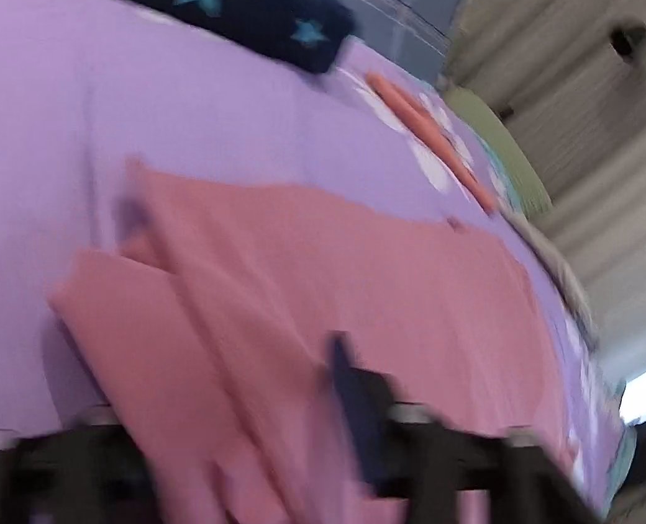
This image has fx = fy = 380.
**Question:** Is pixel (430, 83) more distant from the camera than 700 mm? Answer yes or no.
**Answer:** yes

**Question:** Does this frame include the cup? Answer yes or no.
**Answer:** no

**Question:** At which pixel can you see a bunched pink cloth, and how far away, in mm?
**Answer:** (266, 290), 135 mm

